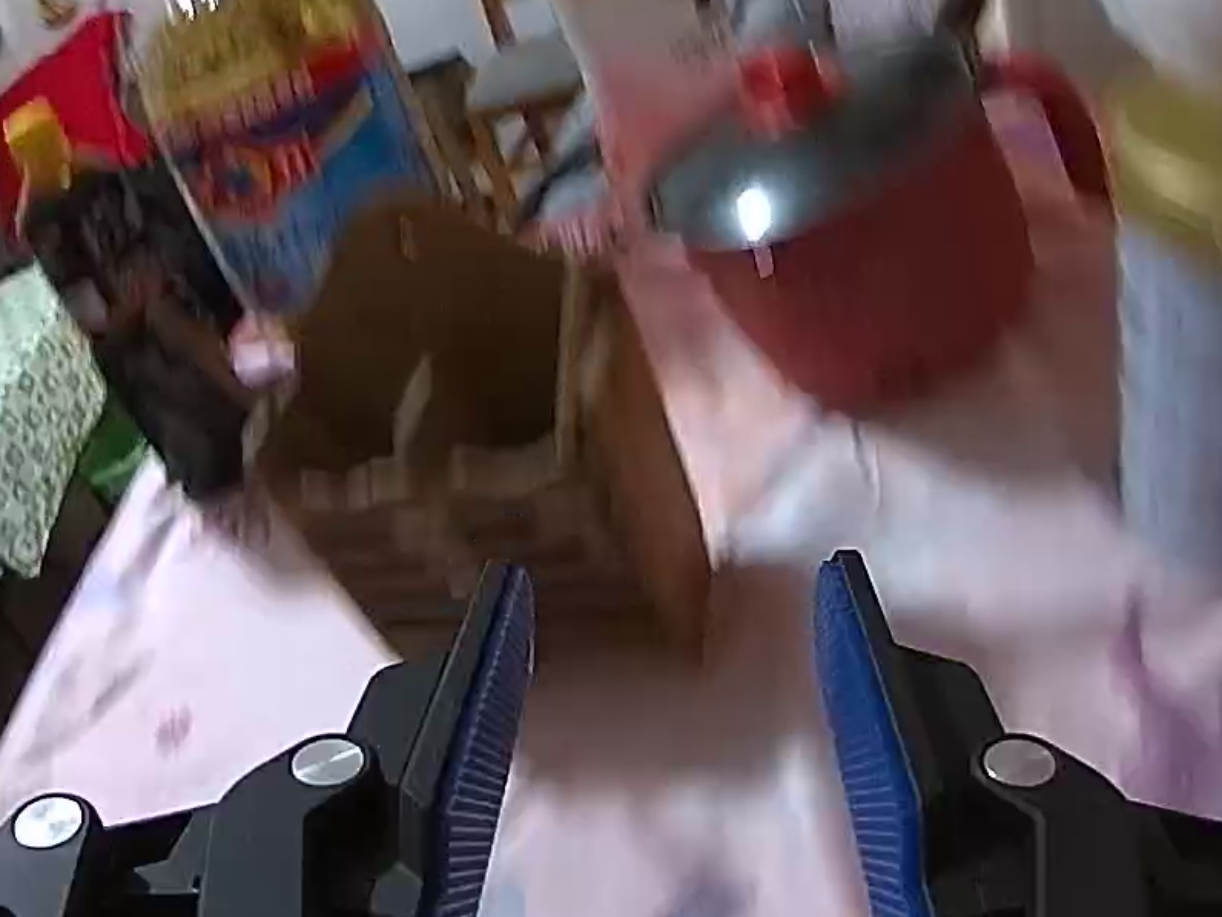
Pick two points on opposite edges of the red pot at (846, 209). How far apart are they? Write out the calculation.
True span: about 16.0 cm
Edge pixels: (763, 350), (970, 64)
Apparent span = sqrt((970 - 763)^2 + (350 - 64)^2) = 353 px
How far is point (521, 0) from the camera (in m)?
2.434
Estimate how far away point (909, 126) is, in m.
0.372
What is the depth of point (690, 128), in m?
0.496
